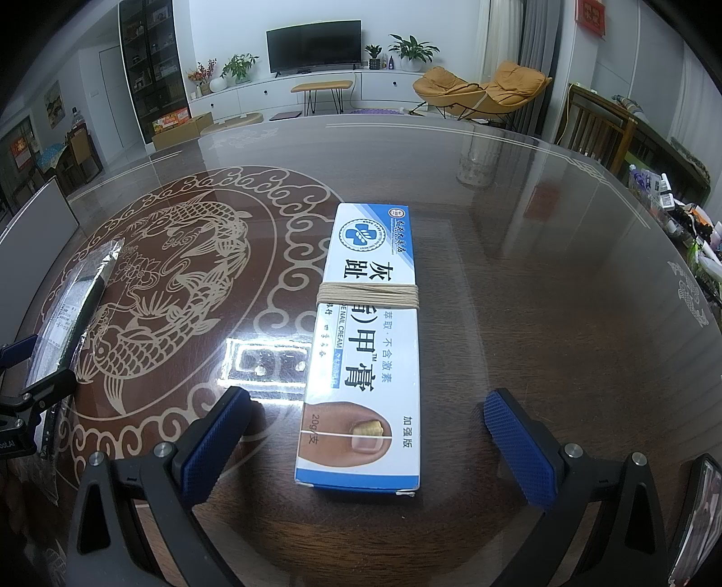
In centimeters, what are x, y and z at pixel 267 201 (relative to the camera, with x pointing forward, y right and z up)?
(20.7, -7.9, 8.8)

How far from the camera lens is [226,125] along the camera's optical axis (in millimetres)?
1913

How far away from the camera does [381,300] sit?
11.5cm

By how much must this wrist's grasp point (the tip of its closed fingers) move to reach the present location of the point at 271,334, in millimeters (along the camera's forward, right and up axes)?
(4, -47, 24)

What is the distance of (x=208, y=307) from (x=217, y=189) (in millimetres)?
152

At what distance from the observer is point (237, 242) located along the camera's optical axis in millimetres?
177

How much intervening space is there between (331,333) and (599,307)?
0.586 ft

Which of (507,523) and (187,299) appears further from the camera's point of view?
(187,299)

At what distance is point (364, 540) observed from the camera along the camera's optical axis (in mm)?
79

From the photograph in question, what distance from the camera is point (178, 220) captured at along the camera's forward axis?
7.96 inches

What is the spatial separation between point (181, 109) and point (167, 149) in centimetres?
279.5

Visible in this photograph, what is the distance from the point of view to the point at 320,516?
0.278 feet

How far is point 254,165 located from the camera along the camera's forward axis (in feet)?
0.840

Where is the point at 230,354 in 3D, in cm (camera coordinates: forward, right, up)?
(12.7, -6.7, -2.2)

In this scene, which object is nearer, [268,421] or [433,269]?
[268,421]

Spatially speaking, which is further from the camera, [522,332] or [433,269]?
[433,269]

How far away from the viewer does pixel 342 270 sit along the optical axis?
123 millimetres

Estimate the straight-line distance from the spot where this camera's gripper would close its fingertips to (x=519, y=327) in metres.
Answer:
0.087

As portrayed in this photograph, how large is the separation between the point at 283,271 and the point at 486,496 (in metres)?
0.157

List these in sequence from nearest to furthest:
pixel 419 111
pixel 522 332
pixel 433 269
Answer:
pixel 522 332 → pixel 433 269 → pixel 419 111

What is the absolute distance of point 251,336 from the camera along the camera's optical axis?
133 mm

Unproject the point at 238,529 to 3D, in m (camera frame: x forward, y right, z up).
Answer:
(0.078, -0.051, -0.089)

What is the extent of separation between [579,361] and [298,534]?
163mm

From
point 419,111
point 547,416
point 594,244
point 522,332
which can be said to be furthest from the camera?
point 419,111

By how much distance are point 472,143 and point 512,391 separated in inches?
12.53

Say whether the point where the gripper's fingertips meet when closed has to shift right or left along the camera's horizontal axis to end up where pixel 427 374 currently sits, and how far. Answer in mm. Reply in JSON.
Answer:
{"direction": "right", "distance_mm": 27}

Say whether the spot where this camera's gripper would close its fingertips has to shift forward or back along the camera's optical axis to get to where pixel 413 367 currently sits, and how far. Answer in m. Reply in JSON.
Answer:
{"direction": "back", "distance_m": 0.031}
